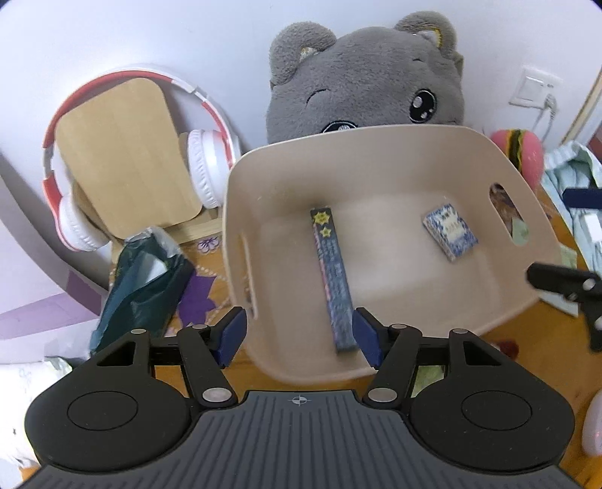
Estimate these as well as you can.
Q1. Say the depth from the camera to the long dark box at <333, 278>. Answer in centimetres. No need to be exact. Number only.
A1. 31

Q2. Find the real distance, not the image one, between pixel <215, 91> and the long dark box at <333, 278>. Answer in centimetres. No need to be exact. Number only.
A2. 27

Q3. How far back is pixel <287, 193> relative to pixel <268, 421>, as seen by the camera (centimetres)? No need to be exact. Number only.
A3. 26

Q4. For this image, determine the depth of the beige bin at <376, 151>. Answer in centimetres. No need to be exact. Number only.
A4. 29

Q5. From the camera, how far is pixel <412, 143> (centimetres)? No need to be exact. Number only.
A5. 28

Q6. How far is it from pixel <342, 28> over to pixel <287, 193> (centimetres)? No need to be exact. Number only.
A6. 20

